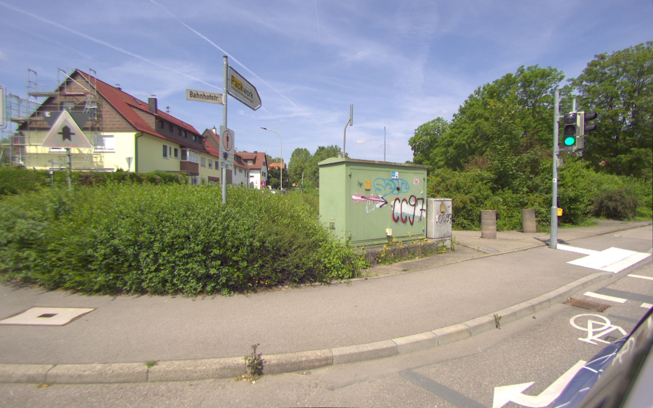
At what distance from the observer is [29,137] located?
29.0 m

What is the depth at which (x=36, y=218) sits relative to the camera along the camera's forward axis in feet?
16.2

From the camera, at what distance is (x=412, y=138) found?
68.2m

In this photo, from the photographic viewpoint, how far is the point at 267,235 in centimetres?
491

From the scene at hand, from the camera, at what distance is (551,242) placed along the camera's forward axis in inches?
386

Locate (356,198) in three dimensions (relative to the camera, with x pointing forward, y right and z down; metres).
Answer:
(6.99, 0.70, -0.04)

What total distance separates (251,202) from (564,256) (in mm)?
7645

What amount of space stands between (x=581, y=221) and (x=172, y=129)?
35.8 meters

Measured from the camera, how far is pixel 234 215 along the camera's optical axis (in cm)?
495

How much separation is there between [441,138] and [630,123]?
28.8 m

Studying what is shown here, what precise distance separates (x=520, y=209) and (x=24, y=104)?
131 ft

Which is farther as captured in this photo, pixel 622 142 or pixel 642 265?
pixel 622 142

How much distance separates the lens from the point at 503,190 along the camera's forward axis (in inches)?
668

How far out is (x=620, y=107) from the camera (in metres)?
29.3

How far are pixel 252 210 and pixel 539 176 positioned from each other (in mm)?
17072

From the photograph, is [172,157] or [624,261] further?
[172,157]

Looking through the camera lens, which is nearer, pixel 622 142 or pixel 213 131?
pixel 622 142

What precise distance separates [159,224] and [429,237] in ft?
21.5

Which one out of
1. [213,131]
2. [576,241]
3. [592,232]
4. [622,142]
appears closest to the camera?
[576,241]

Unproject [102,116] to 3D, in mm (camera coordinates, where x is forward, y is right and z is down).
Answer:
(28805, -18718, -6847)

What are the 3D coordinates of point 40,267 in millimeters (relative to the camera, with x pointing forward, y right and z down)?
(4604, -3842, 881)

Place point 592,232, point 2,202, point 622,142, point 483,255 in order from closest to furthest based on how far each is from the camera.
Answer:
1. point 2,202
2. point 483,255
3. point 592,232
4. point 622,142

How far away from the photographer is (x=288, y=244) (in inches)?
196
